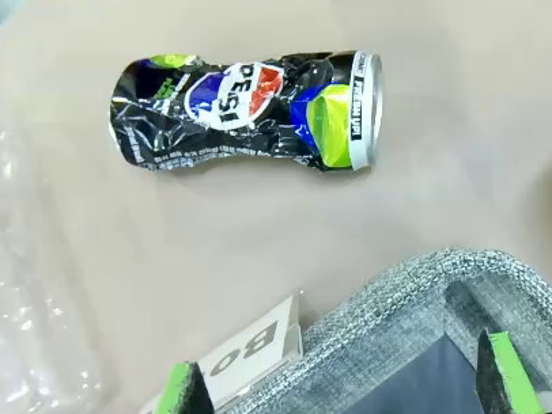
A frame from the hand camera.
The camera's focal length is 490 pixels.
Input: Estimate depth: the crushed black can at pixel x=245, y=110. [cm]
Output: approximately 22.3 cm
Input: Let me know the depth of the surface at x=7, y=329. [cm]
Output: approximately 24.9 cm
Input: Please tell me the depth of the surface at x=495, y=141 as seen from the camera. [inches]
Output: approximately 9.4 in
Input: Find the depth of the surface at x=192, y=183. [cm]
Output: approximately 27.4 cm
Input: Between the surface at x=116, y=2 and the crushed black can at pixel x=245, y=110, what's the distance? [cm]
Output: approximately 16.2 cm
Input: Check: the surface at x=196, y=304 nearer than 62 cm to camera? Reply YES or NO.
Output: YES
